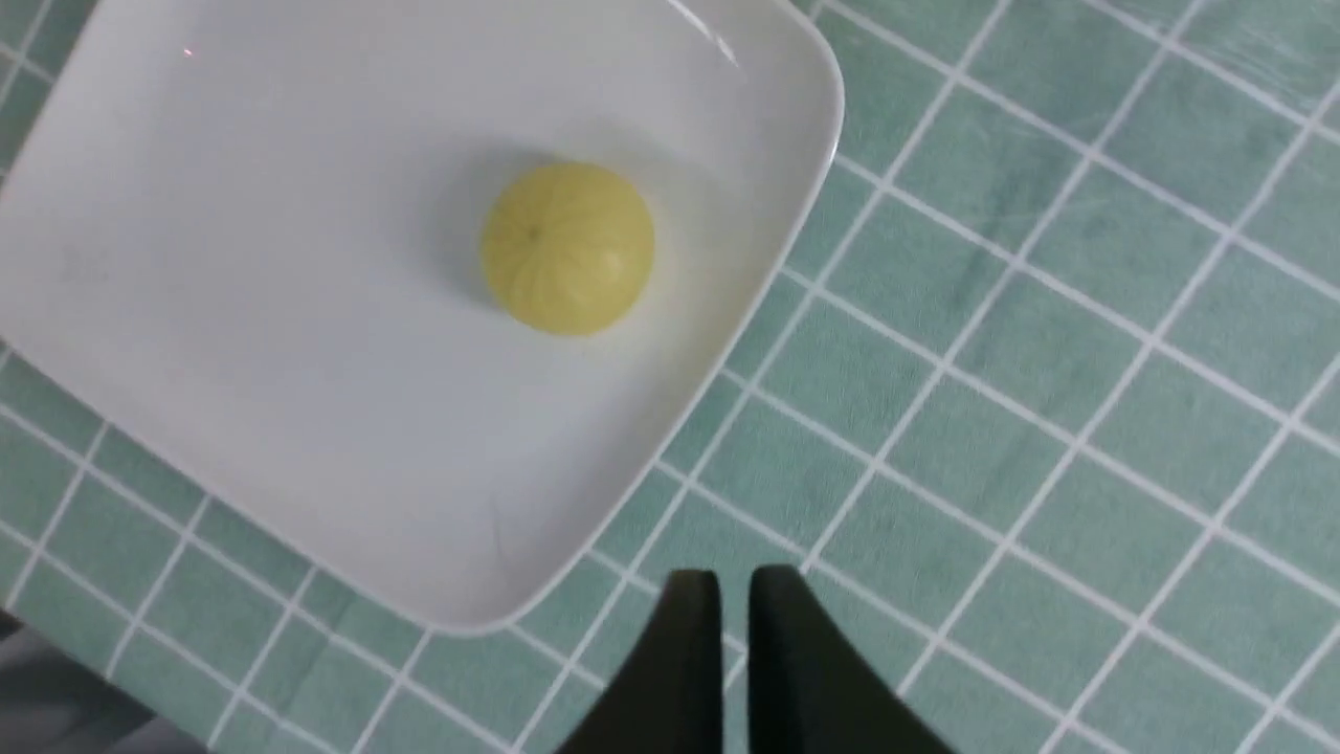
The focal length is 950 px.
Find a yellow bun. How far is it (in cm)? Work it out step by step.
Position in the image: (570, 239)
Edges: (481, 249), (652, 249)
Size in the image = 652 - 481 = 171 px
Physical size ≈ 5.2 cm
Distance from the camera = focal length × physical size / size in the image = 950 × 5.2 / 171 = 28.9 cm
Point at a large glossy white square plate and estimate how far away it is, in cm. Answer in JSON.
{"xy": [281, 145], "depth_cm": 33.2}
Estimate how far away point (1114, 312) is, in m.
0.303
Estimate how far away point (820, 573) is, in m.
0.325
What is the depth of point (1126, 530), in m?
0.308
